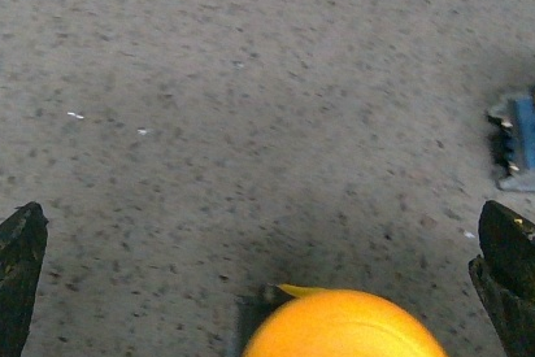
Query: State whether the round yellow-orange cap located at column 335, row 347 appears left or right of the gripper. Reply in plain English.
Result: Easy: right.
